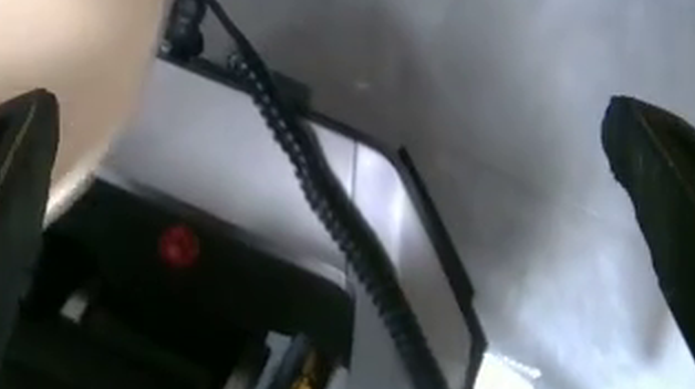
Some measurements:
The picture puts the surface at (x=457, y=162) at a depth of 72.8 centimeters.
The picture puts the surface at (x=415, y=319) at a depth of 49.9 centimeters.
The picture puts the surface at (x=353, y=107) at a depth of 72.8 centimeters.
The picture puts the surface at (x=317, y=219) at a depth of 50.6 centimeters.
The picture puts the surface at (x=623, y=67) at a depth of 68.7 centimeters.
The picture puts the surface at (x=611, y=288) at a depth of 73.8 centimeters.
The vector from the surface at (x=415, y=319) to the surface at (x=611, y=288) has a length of 31.8 centimeters.
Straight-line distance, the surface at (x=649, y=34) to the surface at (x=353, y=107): 28.2 centimeters.
